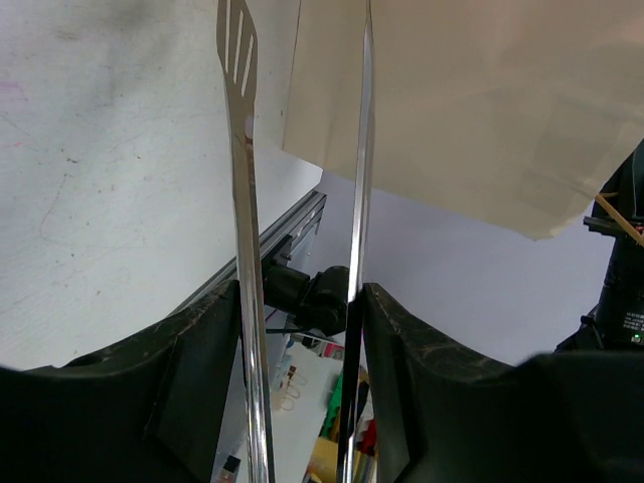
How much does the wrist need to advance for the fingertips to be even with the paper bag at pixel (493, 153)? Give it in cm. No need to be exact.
About 17 cm along the axis.
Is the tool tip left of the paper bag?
Yep
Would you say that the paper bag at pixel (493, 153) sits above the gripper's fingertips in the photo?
Yep.
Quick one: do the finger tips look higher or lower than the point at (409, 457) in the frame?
In the frame, the finger tips appear higher than the point at (409, 457).
